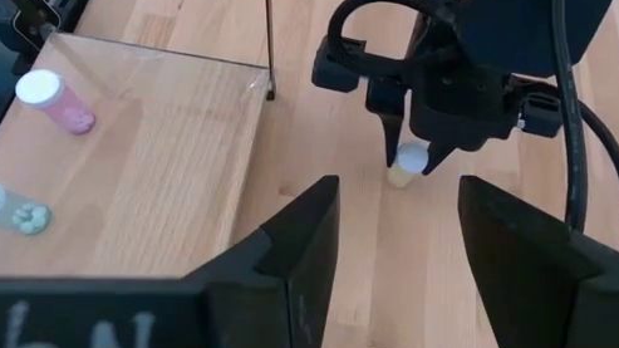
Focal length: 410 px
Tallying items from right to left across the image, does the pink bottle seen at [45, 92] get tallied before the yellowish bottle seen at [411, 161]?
no

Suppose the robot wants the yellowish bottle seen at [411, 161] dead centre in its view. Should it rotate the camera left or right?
right

